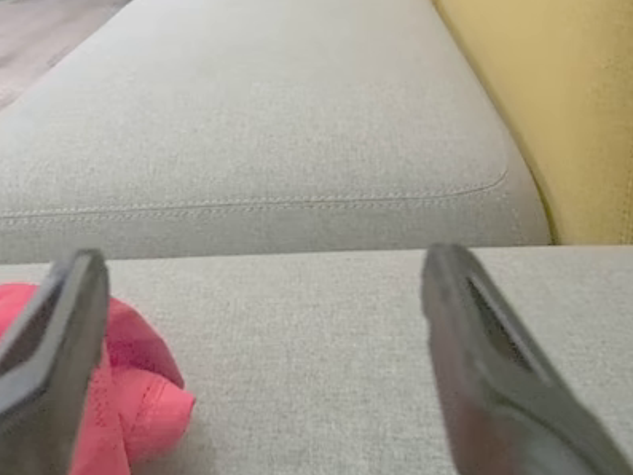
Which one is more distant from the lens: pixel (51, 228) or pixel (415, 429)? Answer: Pixel (51, 228), I'd say.
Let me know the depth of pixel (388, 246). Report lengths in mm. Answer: Approximately 615 millimeters.
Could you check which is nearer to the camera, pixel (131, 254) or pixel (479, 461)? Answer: Pixel (479, 461).
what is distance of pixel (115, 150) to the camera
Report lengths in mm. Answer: Depth: 674 millimeters.
